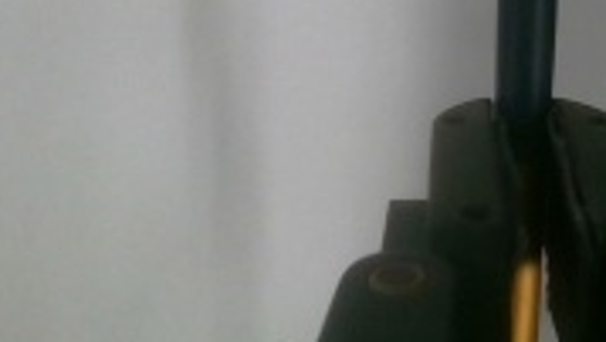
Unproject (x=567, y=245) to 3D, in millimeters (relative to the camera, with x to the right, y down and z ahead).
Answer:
(31, 9, 84)

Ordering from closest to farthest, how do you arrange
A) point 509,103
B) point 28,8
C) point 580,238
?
point 580,238 → point 509,103 → point 28,8

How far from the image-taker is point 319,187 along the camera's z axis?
17.9 centimetres

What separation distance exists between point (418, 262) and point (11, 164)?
0.13 metres

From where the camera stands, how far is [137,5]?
175mm

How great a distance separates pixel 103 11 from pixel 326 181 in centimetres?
6.3

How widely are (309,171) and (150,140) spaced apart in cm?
3.7

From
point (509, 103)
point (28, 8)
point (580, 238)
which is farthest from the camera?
point (28, 8)

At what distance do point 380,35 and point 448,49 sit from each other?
1.7 centimetres

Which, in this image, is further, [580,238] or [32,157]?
[32,157]

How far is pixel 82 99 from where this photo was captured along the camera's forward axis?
17.7cm

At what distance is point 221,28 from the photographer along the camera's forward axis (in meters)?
0.17

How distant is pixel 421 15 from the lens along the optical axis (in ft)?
0.57

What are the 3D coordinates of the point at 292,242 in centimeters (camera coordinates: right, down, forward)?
(-0.2, 1.7, 18.0)

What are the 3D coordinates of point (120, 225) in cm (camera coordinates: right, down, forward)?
(-4.0, 1.2, 18.0)

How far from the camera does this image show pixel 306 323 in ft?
0.60

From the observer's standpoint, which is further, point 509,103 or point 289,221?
point 289,221

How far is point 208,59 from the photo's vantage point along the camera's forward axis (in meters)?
0.18

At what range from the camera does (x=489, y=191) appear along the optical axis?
0.09 m

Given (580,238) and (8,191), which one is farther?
(8,191)

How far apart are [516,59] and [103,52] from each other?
0.10 metres

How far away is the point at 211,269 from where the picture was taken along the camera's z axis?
0.18 meters

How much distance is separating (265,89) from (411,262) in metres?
0.11
